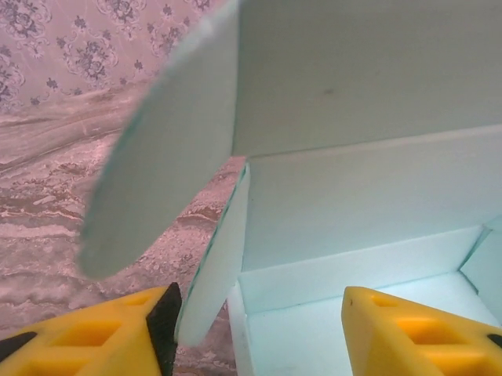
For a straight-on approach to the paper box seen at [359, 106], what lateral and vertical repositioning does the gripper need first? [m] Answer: 0.021 right, then 0.059 up
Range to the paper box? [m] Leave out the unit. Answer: 0.066
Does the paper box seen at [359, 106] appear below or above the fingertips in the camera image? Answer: above
